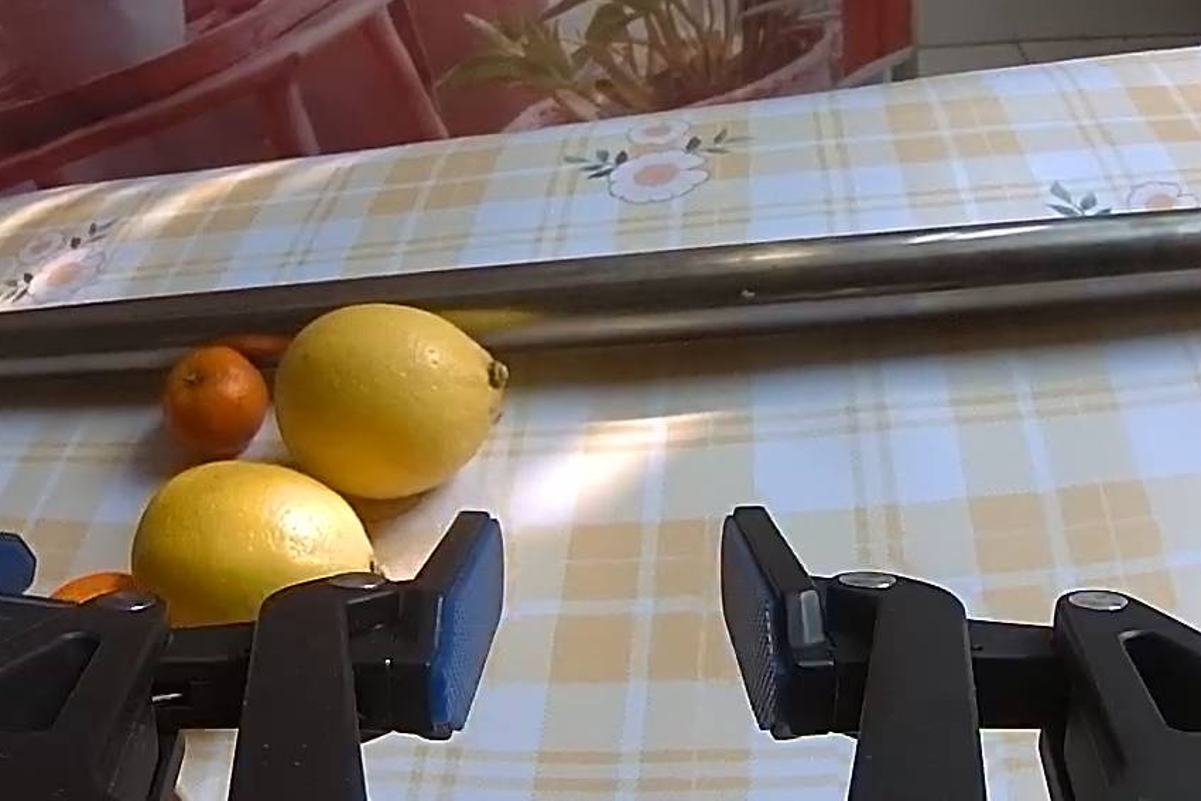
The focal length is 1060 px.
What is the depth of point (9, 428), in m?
0.347
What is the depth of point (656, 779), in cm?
21.5
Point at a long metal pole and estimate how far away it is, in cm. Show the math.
Position in the image: (739, 288)
Edges: (674, 250), (682, 339)
Apparent size = √((682 − 674)² + (339 − 250)²) = 89 px
True size ≈ 2.6 cm
Depth = focal length × true size / apparent size = 1060 × 2.6 / 89 = 31.0 cm
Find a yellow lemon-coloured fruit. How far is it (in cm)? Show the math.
Position in the image: (386, 397)
Edges: (289, 344), (474, 453)
Apparent size = √((474 − 289)² + (453 − 344)²) = 215 px
True size ≈ 5.8 cm
Depth = focal length × true size / apparent size = 1060 × 5.8 / 215 = 28.6 cm
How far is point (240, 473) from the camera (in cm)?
24.1
